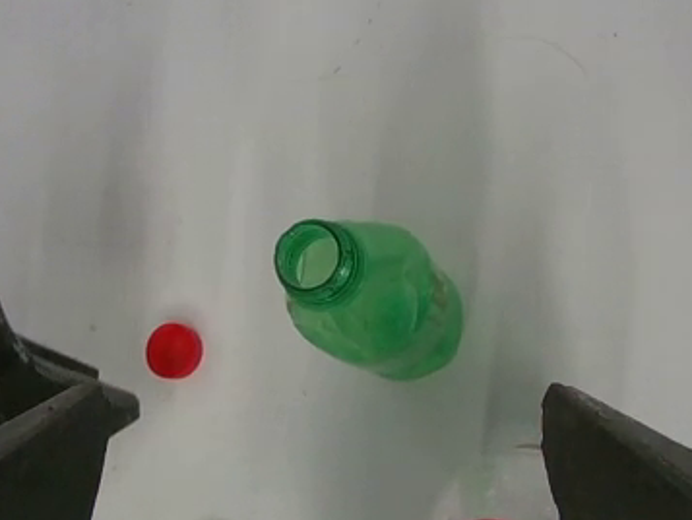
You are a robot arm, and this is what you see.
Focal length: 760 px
**Question:** For someone opposite the camera, to bring the green bottle at (371, 299) closer to the red cap at (173, 348), should I say move it to your left or right?
(A) right
(B) left
**Answer:** (A)

**Question:** Which way should the red cap at (173, 348) slide to get farther from the centre of the photo, left or right?
(A) left
(B) right
**Answer:** (A)

